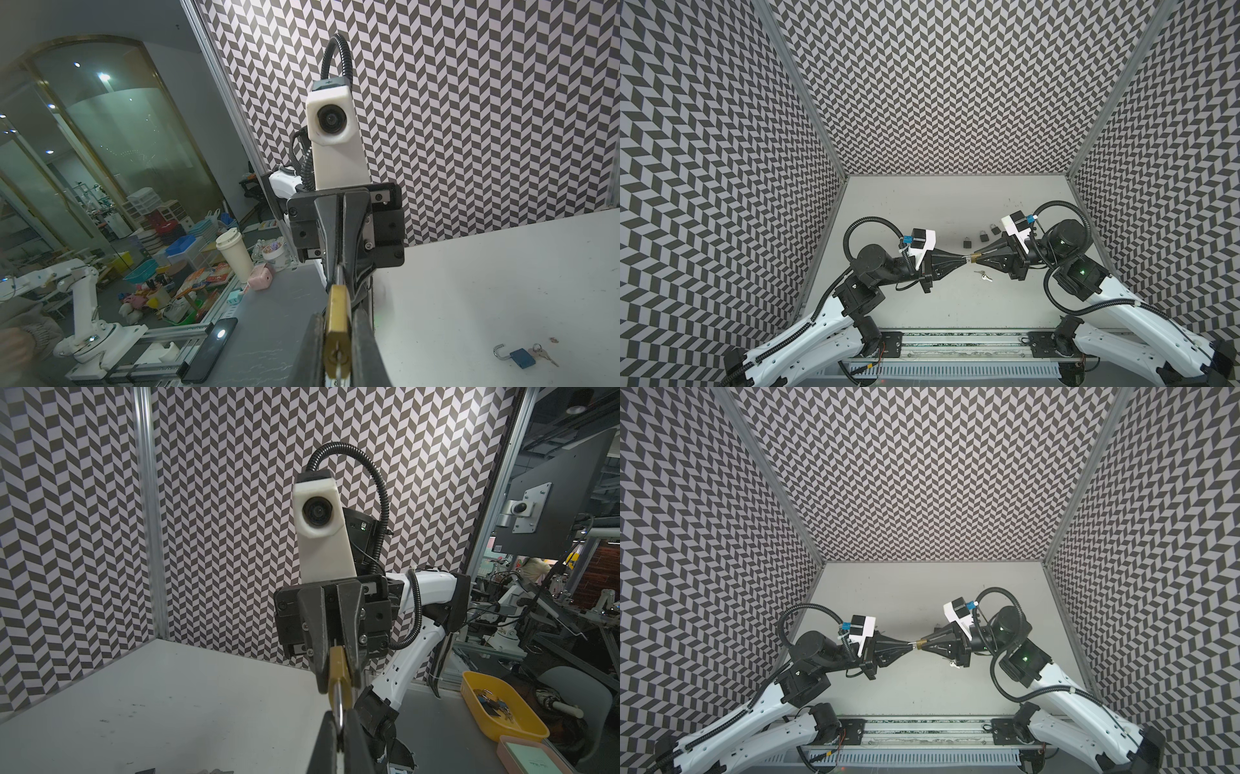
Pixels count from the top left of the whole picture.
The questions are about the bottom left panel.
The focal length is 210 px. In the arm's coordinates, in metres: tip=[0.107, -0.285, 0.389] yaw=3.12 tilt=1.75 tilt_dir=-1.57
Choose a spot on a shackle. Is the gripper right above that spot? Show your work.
Shackle: pixel (338, 706)
Spot straight below the gripper: (333, 725)
Offset right in the picture: about 0.001 m
Offset up in the picture: about -0.001 m
Picture right, in the arm's axes = (cos(yaw), sin(yaw)) = (cos(3.12), sin(3.12)) = (-1.000, 0.022)
Picture up, in the arm's axes = (-sin(yaw), cos(yaw)) = (-0.022, -1.000)
Move = offset right * picture right + offset up * picture up = 0.001 * (-1.000, 0.022) + (-0.001) * (-0.022, -1.000) = (-0.001, 0.001) m
New position = tip + move = (0.107, -0.285) + (-0.001, 0.001) = (0.106, -0.284) m
Length of the move = sqrt((-0.001)^2 + 0.001^2) = 0.001 m
Lined up (within 0.02 m)? 0.001 < 0.02, so yes
